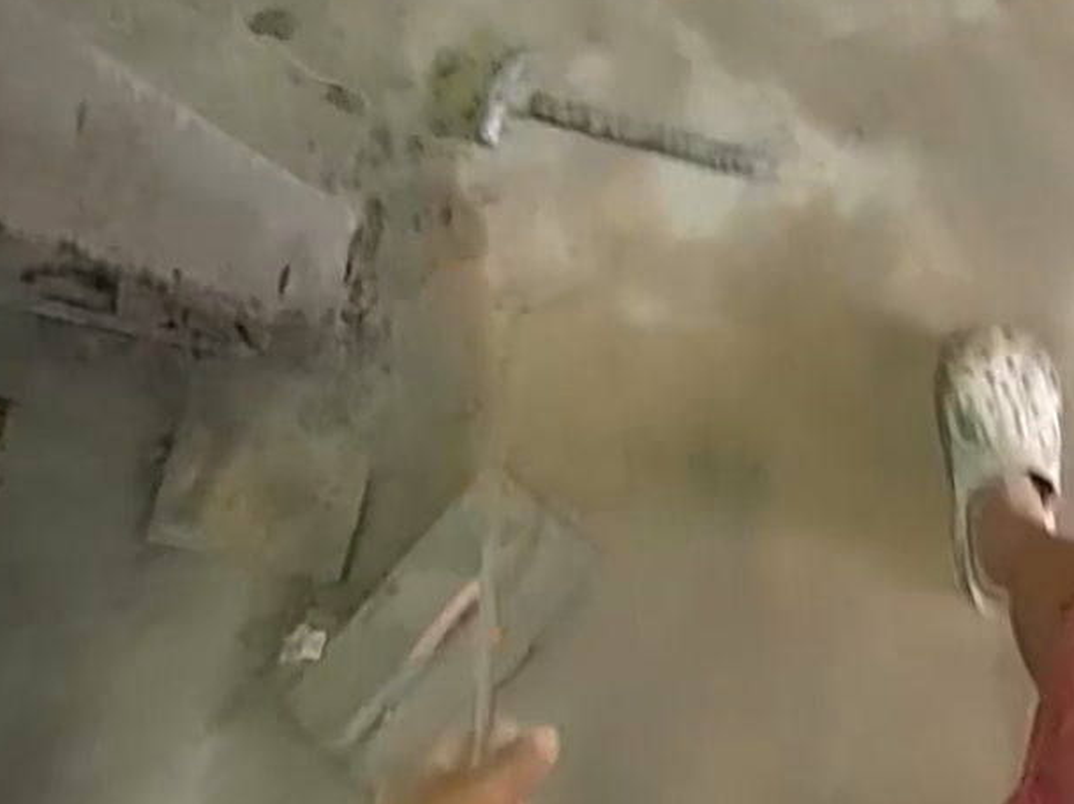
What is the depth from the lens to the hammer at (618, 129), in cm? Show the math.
Edge pixels: (474, 123), (777, 161)
Physical size across the line of sight ≈ 33.6 cm
Size in pixels = √((777 − 474)² + (161 − 123)²) = 305 px
Focal length ≈ 1150 px
Distance from the camera = focal length × physical size ÷ size in pixels = 1150 × 33.6 ÷ 305 = 126.7 cm
